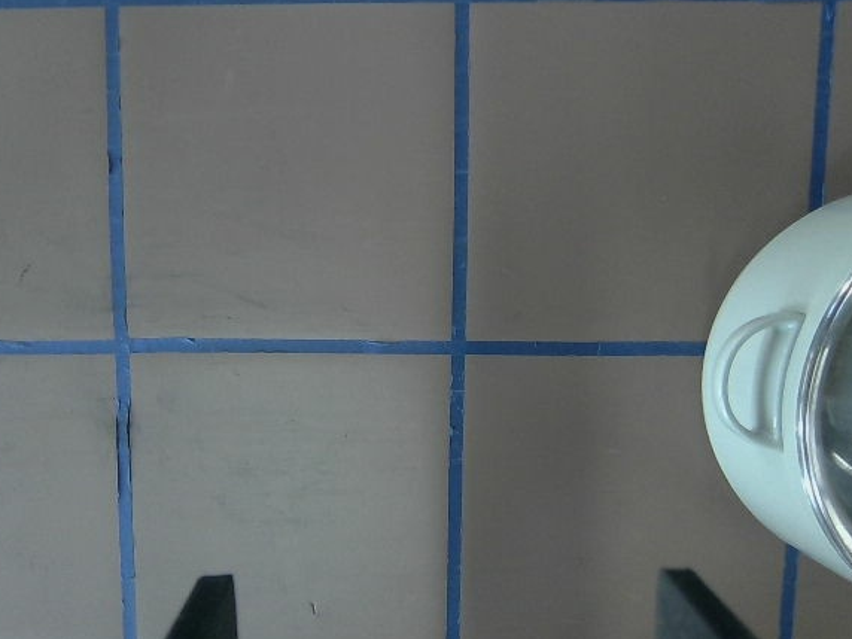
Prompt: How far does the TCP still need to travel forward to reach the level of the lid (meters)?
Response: 0.186 meters.

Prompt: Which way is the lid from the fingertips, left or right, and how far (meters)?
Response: Right by 0.216 meters.

